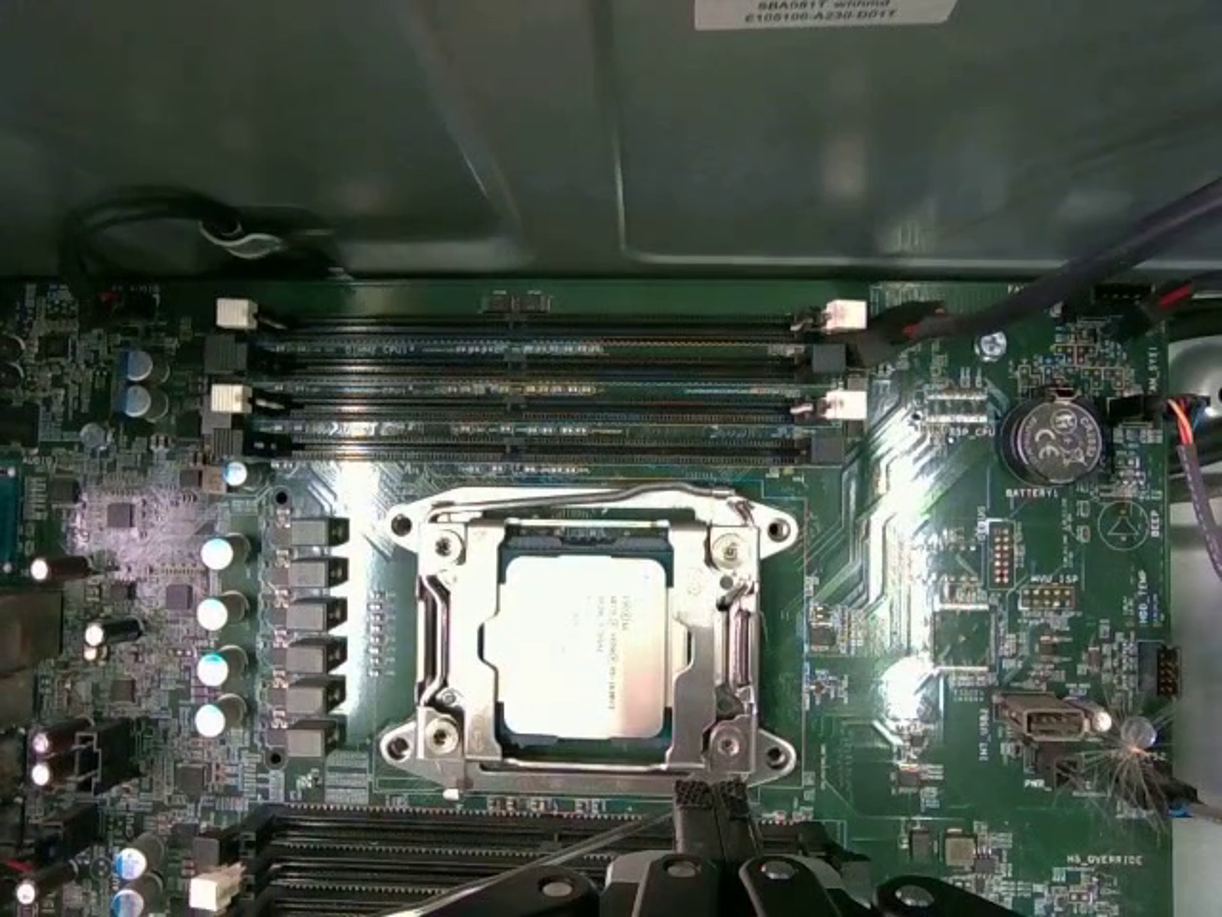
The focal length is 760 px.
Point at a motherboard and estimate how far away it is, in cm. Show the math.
Pixel: (396, 577)
Endpoints: (588, 832), (589, 280)
Size in pixels = sqrt((589 - 588)^2 + (832 - 280)^2) = 552 px
Physical size ≈ 13.6 cm
Distance = focal length * physical size / size in pixels = 760 * 13.6 / 552 = 18.7 cm
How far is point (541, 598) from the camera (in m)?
0.182
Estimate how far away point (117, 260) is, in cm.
18.3
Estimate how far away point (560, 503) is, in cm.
18.8
